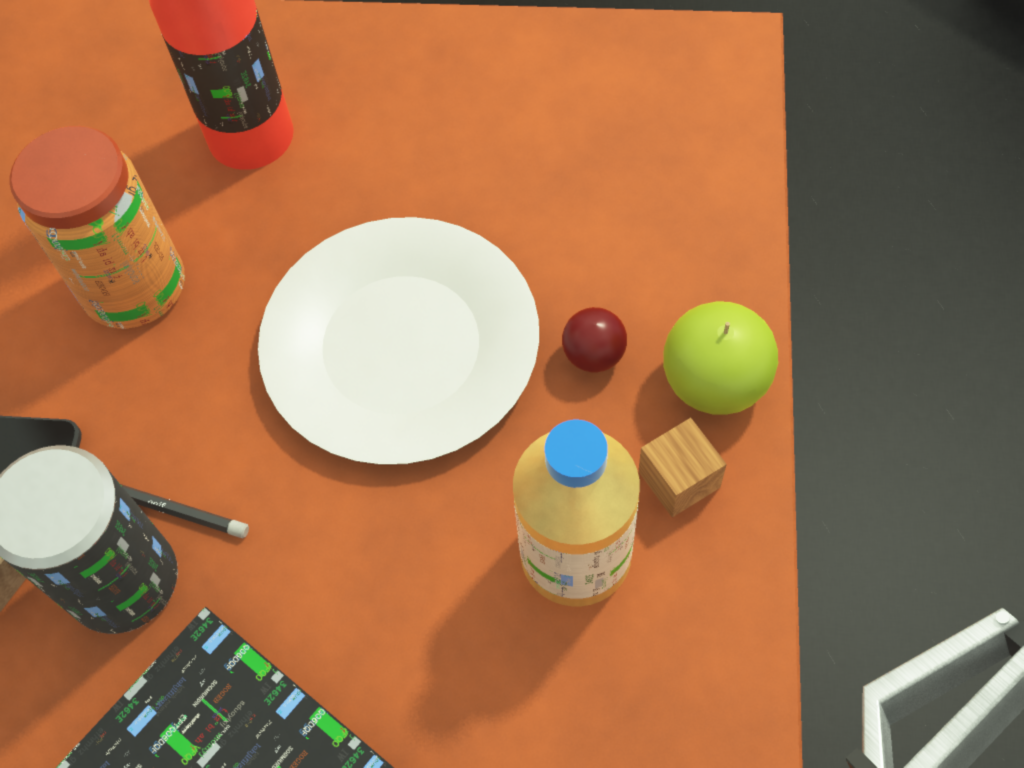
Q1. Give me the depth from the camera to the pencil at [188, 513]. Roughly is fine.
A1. approx. 30 inches

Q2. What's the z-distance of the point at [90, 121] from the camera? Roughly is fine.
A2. approx. 35 inches

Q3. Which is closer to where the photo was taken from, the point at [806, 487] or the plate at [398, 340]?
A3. the plate at [398, 340]

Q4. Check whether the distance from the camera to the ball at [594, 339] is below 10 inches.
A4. no

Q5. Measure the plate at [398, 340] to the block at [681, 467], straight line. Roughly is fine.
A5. approx. 8 inches

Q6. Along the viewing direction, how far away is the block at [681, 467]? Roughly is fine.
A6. approx. 28 inches

